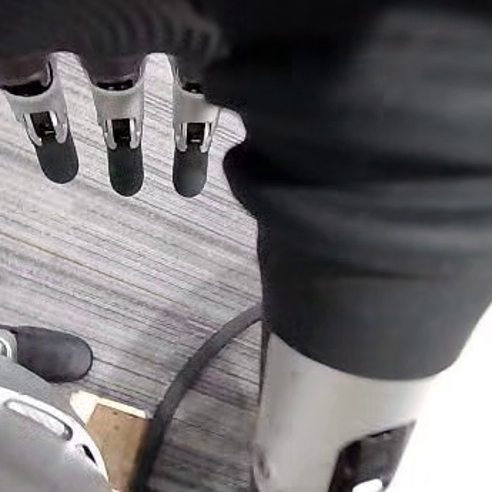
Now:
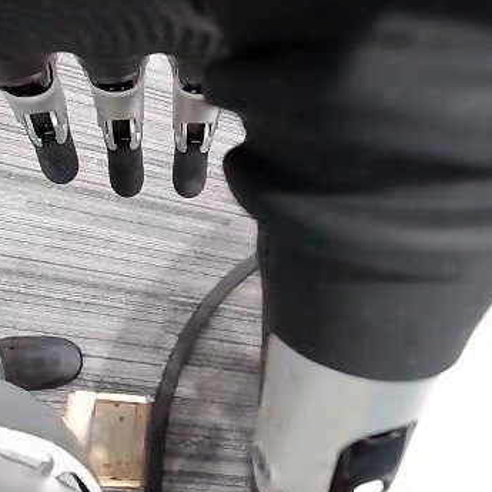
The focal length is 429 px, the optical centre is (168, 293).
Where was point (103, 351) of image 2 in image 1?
[113, 358]
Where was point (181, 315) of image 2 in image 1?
[194, 340]
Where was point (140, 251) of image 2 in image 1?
[168, 271]
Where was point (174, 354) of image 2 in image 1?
[180, 376]
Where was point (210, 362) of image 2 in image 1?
[213, 392]
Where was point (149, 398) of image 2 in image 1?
[147, 414]
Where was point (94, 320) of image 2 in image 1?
[111, 327]
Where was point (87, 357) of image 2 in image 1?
[97, 361]
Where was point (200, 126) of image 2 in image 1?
on the gripper
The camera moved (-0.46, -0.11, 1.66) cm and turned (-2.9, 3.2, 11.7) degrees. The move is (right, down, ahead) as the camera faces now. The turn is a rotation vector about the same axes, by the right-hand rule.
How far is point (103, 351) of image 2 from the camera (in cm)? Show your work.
Same point in image 1: (113, 358)
Lens distortion: small
Without the rotation = (113, 358) rotated by (2.9, -3.2, -11.7) degrees = (101, 349)
Disparity in x = 101 - 103 = -2 px, too small to triangulate
Depth by eye ≈ 61.6 cm
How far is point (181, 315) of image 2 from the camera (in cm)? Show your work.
Same point in image 1: (194, 340)
Lens distortion: small
Without the rotation = (194, 340) rotated by (2.9, -3.2, -11.7) degrees = (177, 314)
Disparity in x = 177 - 181 = -4 px, too small to triangulate
Depth by eye ≈ 64.9 cm
